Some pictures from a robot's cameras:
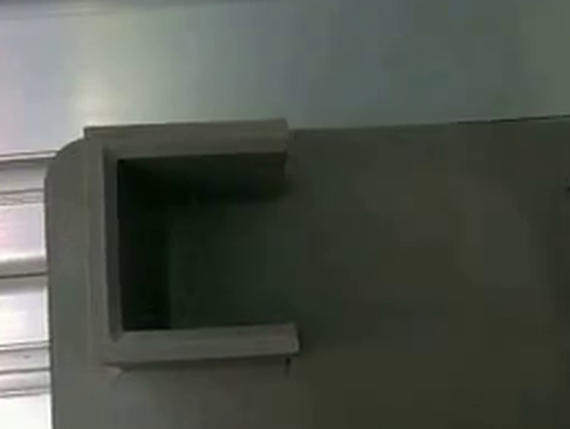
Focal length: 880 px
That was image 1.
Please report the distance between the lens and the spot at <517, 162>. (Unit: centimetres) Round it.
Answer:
~19 centimetres
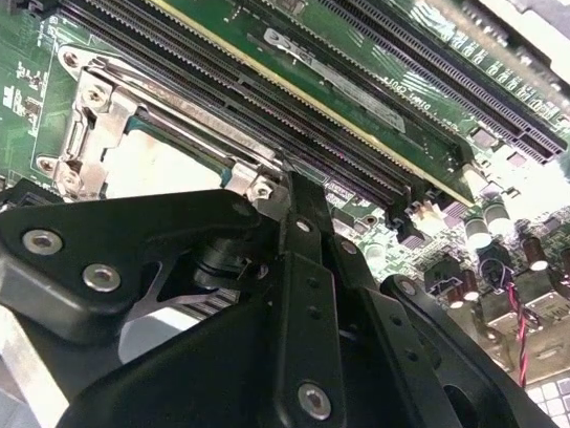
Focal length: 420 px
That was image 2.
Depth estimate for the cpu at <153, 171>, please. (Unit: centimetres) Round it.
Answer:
~16 centimetres
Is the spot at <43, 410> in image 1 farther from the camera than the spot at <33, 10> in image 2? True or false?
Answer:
true
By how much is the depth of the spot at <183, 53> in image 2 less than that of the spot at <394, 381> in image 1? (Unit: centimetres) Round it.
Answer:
4 centimetres
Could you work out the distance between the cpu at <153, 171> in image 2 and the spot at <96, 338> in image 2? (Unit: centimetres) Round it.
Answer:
~10 centimetres
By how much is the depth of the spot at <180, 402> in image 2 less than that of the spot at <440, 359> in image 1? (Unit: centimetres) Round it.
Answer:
12 centimetres
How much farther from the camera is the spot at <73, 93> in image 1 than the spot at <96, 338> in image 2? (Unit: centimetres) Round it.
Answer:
12 centimetres
